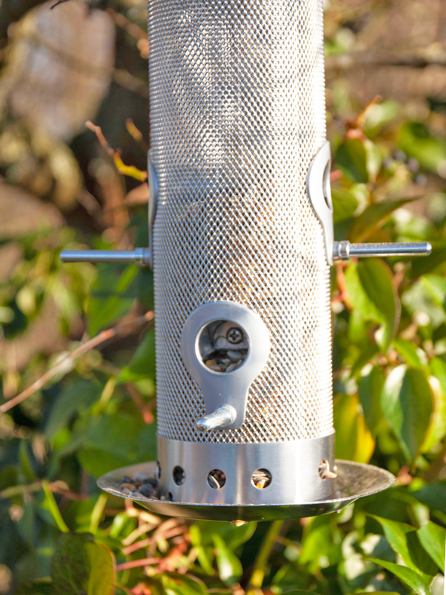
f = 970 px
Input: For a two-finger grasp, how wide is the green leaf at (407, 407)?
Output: ~2.4 cm.
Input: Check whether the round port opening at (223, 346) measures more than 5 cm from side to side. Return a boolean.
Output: False
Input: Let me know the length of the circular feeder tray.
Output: ~11.9 cm.
